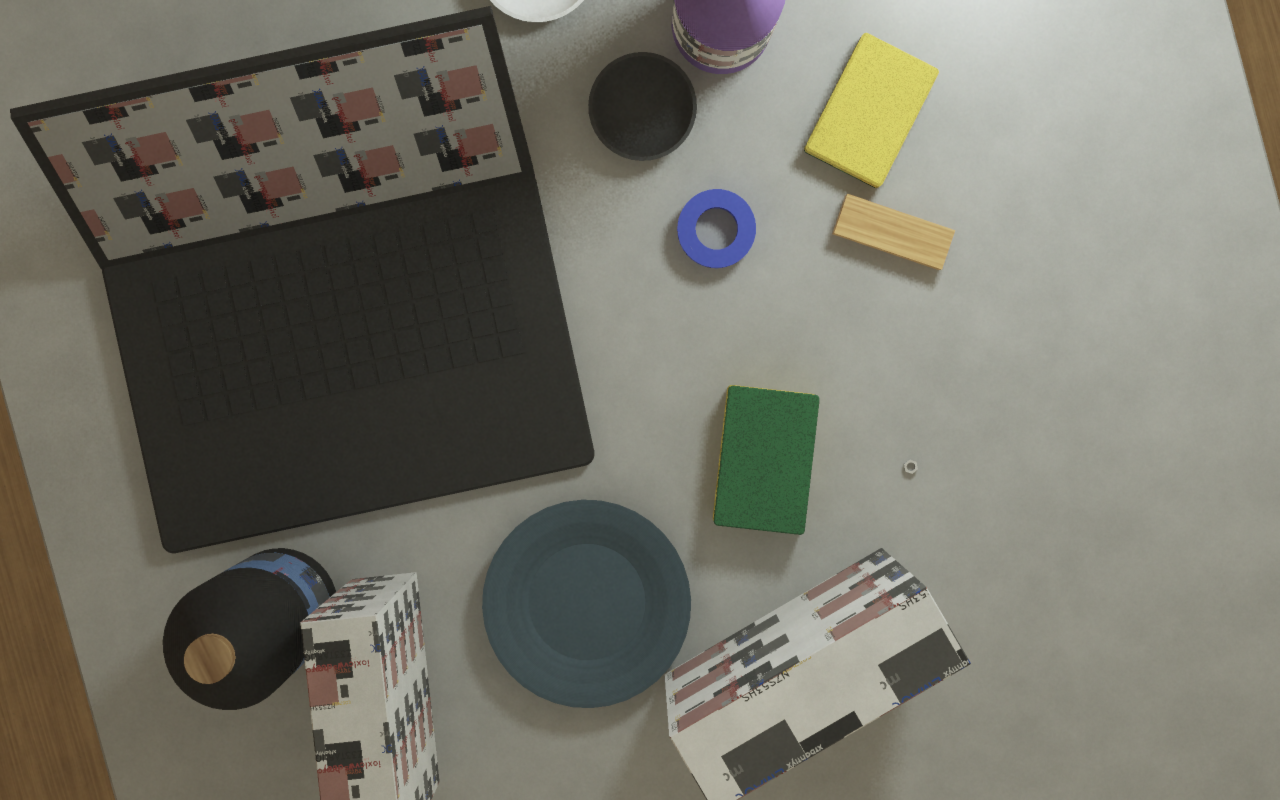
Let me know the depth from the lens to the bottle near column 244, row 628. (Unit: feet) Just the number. 5.2
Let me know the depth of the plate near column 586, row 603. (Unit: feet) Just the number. 6.0
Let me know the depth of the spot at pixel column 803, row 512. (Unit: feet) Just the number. 5.9
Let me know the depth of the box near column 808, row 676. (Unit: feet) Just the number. 5.1
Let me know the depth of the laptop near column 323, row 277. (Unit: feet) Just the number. 6.0
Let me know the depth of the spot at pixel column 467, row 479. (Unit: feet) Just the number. 6.0
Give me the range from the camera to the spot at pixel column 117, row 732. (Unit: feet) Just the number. 6.1
